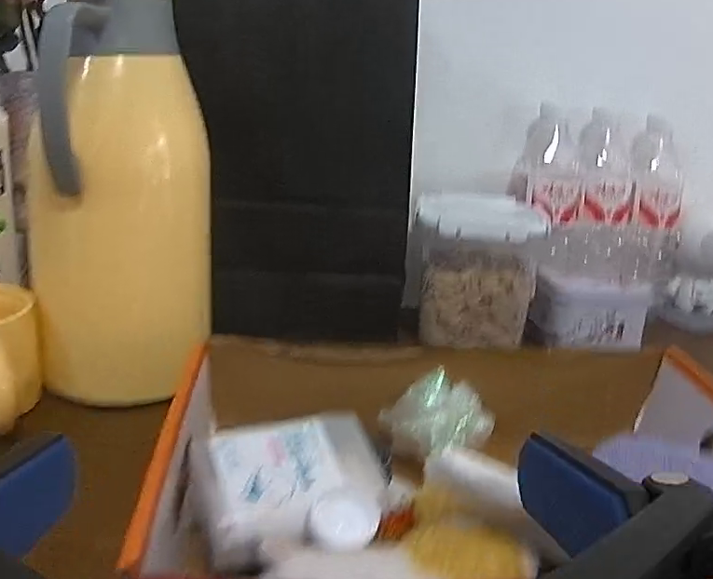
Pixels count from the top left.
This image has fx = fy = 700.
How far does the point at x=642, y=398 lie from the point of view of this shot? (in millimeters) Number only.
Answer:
480
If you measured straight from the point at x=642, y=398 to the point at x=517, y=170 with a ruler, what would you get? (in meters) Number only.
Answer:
0.322
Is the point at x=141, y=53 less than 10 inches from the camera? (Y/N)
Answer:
N.
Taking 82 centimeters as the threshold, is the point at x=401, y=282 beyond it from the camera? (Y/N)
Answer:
N.
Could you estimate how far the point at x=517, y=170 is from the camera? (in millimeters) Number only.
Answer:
724
